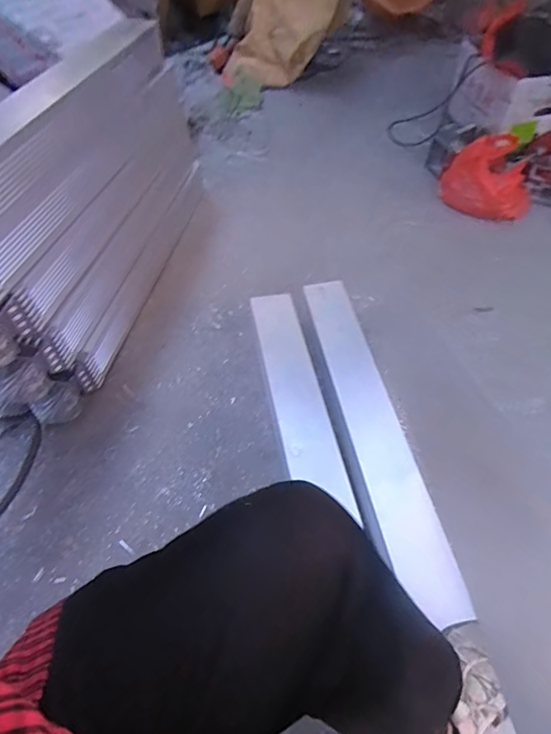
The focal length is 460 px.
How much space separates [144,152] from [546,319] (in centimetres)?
113.9

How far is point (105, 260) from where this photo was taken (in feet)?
3.46

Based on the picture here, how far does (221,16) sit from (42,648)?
105.05 inches

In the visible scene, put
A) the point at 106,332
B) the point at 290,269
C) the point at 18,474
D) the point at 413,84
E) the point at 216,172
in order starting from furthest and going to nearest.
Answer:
the point at 413,84
the point at 216,172
the point at 290,269
the point at 106,332
the point at 18,474

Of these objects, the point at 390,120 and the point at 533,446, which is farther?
the point at 390,120

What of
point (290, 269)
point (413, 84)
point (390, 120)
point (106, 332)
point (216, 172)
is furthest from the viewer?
point (413, 84)

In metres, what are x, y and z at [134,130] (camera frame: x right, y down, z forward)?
(-0.340, -0.572, 1.108)

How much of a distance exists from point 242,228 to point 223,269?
19.7 cm

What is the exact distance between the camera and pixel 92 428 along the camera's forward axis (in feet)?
3.25

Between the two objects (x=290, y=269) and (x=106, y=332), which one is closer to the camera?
(x=106, y=332)

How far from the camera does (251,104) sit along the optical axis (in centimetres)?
183.2

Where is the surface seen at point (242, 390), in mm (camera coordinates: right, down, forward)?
(-77, 54, 1056)

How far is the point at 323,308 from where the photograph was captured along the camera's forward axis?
1.07 metres

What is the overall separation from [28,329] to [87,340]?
0.15 m

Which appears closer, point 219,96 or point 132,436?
point 132,436

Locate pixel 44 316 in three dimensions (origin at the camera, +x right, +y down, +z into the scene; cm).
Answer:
(-44.4, -9.8, 88.3)

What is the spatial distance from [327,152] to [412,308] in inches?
33.17

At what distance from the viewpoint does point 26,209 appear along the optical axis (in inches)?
31.63

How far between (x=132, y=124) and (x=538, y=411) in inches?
45.48

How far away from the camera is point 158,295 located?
1.23 metres

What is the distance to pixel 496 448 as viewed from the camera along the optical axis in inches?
40.45

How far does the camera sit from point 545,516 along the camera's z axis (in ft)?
3.10

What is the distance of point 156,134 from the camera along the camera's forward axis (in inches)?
46.57
